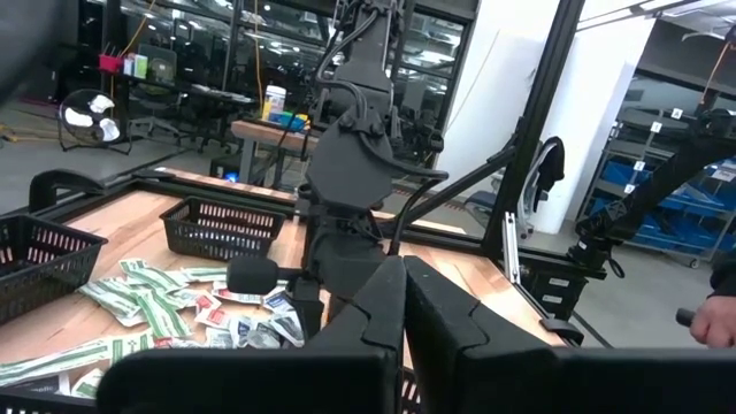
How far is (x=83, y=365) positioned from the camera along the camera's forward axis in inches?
11.30

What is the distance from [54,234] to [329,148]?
13.55 inches

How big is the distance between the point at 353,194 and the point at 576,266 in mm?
737

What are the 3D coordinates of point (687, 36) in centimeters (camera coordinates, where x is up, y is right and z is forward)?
(173.8, 315.9, 368.0)

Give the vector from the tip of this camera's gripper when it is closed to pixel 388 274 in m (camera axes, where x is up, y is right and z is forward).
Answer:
(0.004, -0.006, -0.019)

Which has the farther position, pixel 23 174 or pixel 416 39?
pixel 416 39

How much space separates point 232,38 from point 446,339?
4.097m

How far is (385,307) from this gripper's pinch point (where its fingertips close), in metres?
0.038

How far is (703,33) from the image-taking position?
3.655 m

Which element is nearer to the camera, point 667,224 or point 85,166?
point 85,166

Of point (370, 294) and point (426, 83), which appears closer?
point (370, 294)

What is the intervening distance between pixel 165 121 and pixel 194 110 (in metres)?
0.351

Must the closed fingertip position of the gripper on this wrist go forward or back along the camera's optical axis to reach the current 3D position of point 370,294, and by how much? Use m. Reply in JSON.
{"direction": "back", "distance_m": 0.032}

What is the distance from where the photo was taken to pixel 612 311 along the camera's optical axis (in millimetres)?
2696

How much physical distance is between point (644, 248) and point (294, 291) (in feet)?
18.111

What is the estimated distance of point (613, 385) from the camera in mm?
36

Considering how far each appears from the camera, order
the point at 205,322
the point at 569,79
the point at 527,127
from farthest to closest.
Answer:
1. the point at 569,79
2. the point at 527,127
3. the point at 205,322

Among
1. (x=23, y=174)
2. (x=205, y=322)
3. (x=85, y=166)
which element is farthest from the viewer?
(x=85, y=166)

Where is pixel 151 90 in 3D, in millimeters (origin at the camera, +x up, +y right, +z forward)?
(1182, -2155, 3631)

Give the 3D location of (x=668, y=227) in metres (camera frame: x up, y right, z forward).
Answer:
(-0.188, 3.362, 4.155)

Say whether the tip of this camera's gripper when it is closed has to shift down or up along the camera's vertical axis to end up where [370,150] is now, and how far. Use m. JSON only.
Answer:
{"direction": "up", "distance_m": 0.062}

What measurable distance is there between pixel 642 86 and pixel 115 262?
4683 millimetres

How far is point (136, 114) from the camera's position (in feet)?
12.613

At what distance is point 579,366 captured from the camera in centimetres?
3.5

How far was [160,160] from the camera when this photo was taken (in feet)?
11.852

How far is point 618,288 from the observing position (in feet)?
10.381

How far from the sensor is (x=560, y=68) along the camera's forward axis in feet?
2.257
